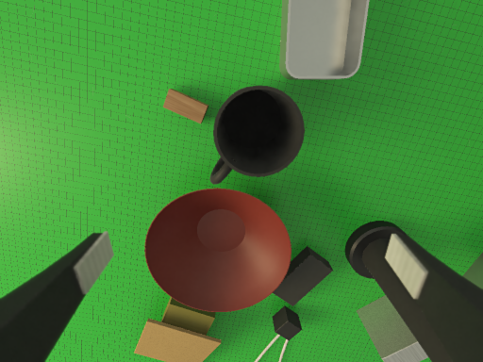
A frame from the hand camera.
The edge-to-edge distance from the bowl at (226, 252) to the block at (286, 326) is 89 mm.
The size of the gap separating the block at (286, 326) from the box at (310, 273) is 21 mm.
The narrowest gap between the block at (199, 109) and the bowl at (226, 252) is 80 mm.
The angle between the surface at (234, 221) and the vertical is 89 deg.
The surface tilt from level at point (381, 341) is 90 deg.
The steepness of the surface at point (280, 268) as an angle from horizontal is 56 deg.
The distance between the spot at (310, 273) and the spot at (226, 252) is 127 mm.
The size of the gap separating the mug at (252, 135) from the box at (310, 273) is 165 mm.
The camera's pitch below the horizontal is 70 deg.
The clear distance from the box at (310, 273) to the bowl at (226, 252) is 44 mm.
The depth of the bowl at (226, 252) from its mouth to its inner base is 59 mm.
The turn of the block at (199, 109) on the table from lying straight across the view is 24 deg.
